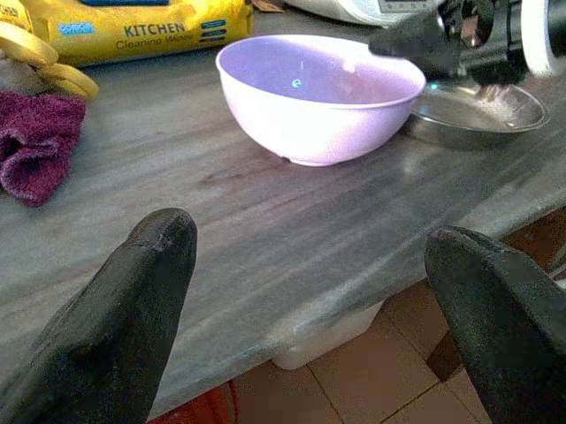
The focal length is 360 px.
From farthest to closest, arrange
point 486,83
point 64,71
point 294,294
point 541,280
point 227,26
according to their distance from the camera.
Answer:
point 227,26 → point 64,71 → point 486,83 → point 294,294 → point 541,280

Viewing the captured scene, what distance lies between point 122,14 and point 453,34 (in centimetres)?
30.9

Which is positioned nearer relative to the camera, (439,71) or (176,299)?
(176,299)

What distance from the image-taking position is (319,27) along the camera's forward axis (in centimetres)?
57.3

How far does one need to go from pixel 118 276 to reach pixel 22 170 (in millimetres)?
190

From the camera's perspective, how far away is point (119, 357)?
0.199 feet

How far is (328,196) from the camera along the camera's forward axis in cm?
23.3

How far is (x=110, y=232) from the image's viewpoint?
0.641ft

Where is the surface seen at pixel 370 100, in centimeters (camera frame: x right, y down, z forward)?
(6.6, -9.0, 28.0)

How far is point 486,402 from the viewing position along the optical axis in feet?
0.242

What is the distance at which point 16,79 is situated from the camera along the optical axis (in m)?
0.278

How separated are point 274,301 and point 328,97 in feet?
0.637

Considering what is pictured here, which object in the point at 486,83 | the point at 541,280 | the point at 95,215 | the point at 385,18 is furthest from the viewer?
the point at 385,18

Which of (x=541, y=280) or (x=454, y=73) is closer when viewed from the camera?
(x=541, y=280)

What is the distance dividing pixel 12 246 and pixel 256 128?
146mm

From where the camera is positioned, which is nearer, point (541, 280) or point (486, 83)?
point (541, 280)

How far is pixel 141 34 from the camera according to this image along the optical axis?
13.98 inches

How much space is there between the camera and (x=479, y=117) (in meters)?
0.335

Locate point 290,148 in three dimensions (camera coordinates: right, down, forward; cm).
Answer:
(0.2, -4.1, 22.5)

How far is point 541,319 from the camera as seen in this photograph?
0.061 m

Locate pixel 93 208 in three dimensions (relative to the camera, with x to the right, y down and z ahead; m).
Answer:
(-0.114, -0.003, 0.208)

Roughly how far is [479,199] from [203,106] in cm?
23.9

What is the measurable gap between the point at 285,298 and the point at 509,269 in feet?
0.370
